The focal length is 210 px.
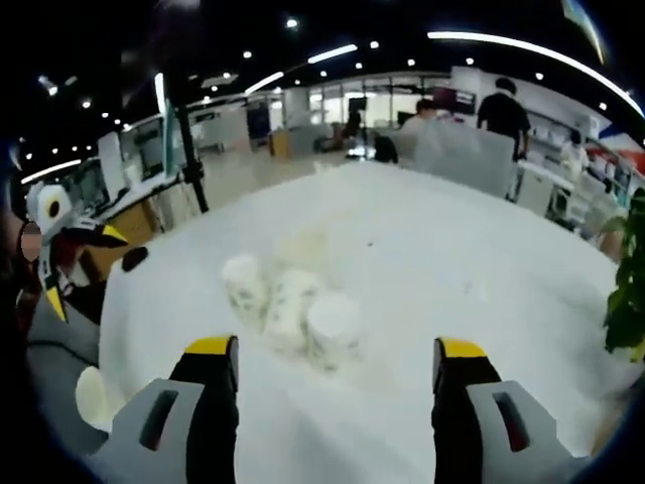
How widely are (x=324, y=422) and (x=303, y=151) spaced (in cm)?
510.6

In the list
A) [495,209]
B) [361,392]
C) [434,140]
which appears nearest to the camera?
[361,392]

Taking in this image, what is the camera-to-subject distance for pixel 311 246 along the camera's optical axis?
27.5 centimetres

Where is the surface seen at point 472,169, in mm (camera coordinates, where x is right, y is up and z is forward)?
(570, 312, 707)

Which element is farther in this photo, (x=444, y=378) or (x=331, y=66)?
(x=331, y=66)

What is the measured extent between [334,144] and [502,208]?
15.384 feet

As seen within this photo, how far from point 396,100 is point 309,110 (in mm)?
2097

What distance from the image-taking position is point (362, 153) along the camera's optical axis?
461.2cm

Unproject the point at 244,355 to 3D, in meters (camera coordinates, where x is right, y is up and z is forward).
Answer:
(-0.111, -0.136, 0.224)

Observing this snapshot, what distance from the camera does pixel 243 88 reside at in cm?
386.6

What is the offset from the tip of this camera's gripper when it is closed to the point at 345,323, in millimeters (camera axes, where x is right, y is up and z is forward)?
(-1, -11, 47)

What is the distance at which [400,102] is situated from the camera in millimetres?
4060

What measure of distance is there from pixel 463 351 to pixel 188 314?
357mm

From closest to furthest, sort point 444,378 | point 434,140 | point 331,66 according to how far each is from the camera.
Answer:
point 444,378 < point 434,140 < point 331,66

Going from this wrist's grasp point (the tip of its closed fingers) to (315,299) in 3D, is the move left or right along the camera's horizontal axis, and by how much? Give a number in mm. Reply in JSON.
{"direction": "left", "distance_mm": 28}

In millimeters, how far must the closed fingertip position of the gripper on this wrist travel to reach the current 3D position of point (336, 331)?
44

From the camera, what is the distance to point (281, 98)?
13.663 feet

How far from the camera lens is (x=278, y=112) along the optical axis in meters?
4.309

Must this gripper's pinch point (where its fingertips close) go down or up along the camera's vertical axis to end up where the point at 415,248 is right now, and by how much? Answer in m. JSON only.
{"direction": "up", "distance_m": 0.050}

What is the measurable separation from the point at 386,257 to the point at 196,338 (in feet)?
1.117

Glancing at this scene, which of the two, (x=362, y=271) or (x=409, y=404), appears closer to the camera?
(x=409, y=404)

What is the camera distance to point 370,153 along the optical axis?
4.548 meters

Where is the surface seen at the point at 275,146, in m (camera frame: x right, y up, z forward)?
(-1.340, 2.289, 4.450)

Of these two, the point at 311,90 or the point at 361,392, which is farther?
the point at 311,90

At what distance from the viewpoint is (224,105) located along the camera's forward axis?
12.862ft

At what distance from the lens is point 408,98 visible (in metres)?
3.958

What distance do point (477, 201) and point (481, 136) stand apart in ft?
1.009
